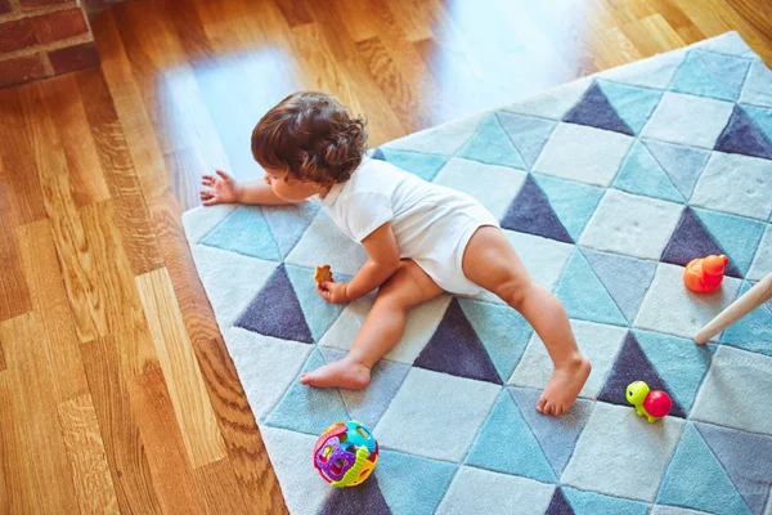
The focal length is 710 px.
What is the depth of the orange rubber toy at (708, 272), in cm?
120.9
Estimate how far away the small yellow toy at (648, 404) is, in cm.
109.6
